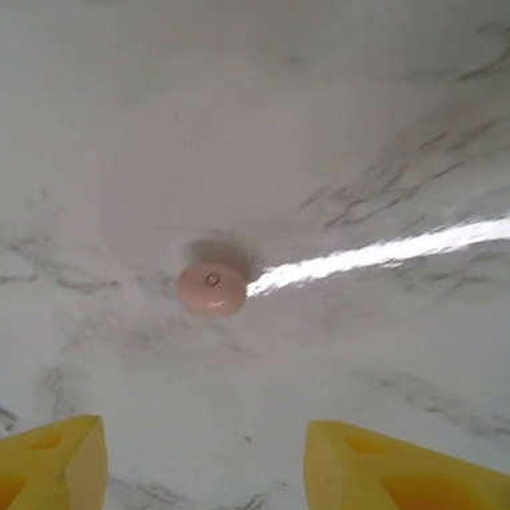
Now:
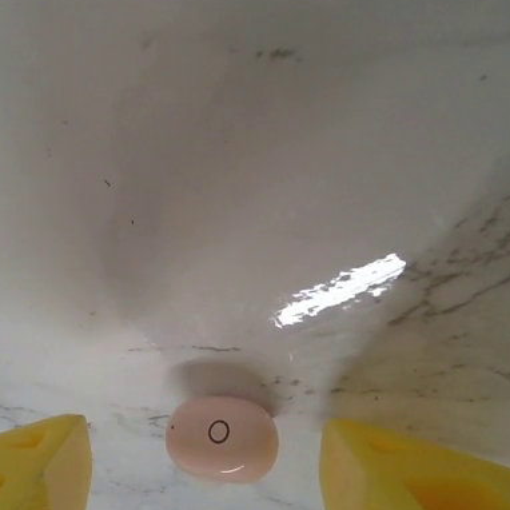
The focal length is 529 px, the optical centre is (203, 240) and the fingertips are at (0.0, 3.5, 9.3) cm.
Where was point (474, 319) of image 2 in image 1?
[373, 227]
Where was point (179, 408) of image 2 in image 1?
[185, 269]
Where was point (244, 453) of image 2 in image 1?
[227, 297]
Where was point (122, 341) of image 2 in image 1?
[156, 220]
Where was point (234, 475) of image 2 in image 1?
[218, 310]
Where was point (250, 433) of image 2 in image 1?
[232, 285]
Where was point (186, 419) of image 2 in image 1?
[189, 275]
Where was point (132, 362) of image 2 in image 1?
[159, 235]
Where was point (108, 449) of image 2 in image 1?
[127, 302]
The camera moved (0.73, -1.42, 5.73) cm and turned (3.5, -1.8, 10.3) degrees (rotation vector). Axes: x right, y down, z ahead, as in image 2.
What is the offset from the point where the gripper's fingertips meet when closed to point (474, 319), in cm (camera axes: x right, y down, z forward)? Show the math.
Match in image 1: (373, 227)
Lens distortion: small
With the camera's turn undone = (373, 227) rotated by (-3.5, 1.8, -10.3) degrees = (389, 227)
Parallax in y = 227 - 319 = -92 px
Pixels from centre = 227 - 240 = -13 px
Depth = (focal length * move down - pixels from centre * move ahead) / parallax = (529 * (-1.42) - (-13) * 5.73) / (-92) = (-751.18 - (-74.49)) / (-92) = -676.69 / (-92) = 7.4 cm
Right of the camera = (x - centre x) * depth / focal length = (474 - 203) * 7.4 / 529 = 3.8 cm
Down from the camera = (y - centre y) * depth / focal length = (319 - 240) * 7.4 / 529 = 1.1 cm
From the fingertips = (right, down, depth) - fingertips = (3.8, 1.1, 7.4) - (0.0, 3.5, 9.3) = (3.8, -2.4, -1.9) cm
Is that point where the fingertips would close? no
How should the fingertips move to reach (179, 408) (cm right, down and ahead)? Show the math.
Match in image 1: (185, 269)
Lens distortion: small
With the camera's turn undone = (185, 269) rotated by (-3.5, 1.8, -10.3) degrees = (210, 303)
Parallax in y = 303 - 408 = -105 px
Pixels from centre = 303 - 240 = 63 px
Depth = (focal length * move down - pixels from centre * move ahead) / parallax = (529 * (-1.42) - 63 * 5.73) / (-105) = (-751.18 - 360.99) / (-105) = -1112.17 / (-105) = 10.6 cm
Right of the camera = (x - centre x) * depth / focal length = (179 - 203) * 10.6 / 529 = -0.5 cm
Down from the camera = (y - centre y) * depth / focal length = (408 - 240) * 10.6 / 529 = 3.4 cm
From the fingertips = (right, down, depth) - fingertips = (-0.5, 3.4, 10.6) - (0.0, 3.5, 9.3) = (-0.5, -0.1, 1.3) cm
Is that point where the fingertips would close? maybe
